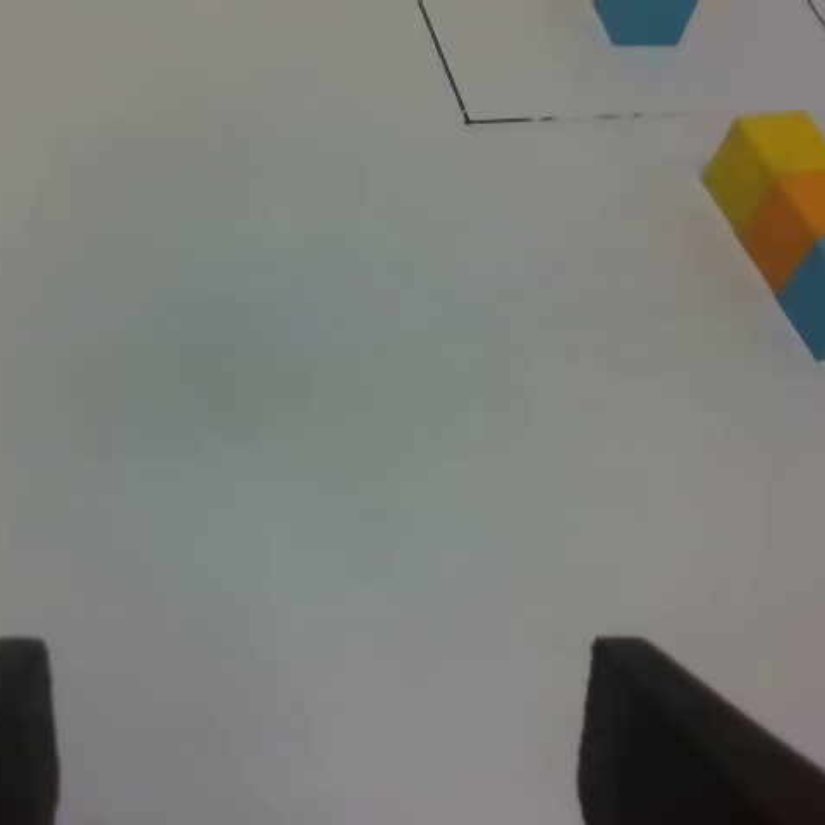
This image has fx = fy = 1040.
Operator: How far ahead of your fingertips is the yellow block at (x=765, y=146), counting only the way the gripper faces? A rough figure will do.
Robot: That'd be 38 centimetres.
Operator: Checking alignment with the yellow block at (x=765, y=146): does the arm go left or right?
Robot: Right, as far as I can tell.
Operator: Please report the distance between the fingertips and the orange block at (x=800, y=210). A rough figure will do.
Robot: The orange block at (x=800, y=210) is 41 centimetres away.
